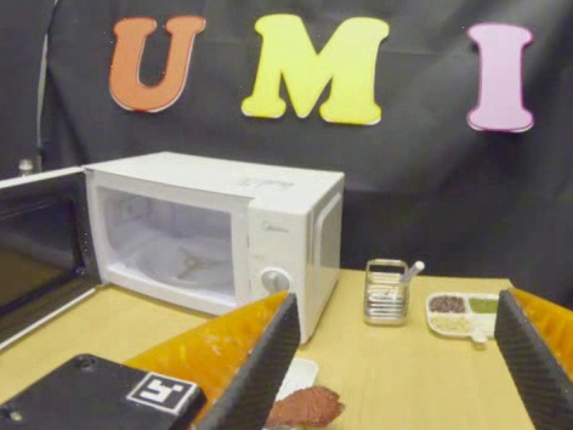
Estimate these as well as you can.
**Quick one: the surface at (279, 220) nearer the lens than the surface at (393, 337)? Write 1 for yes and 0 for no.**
1

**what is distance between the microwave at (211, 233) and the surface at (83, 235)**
About 32.0 cm, straight-line.

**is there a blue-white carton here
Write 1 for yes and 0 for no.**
0

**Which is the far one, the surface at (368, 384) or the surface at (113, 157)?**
The surface at (113, 157) is deeper.

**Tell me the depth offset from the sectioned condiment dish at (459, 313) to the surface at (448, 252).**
Just about 24.3 cm.

